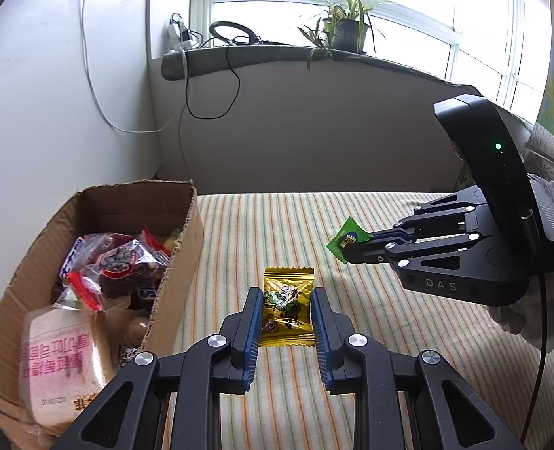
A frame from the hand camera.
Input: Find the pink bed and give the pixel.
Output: I can't find the pink bed in this picture.
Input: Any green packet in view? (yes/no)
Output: yes
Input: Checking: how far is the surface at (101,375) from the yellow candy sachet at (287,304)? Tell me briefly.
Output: My estimate is 12.8 centimetres.
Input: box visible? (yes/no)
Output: yes
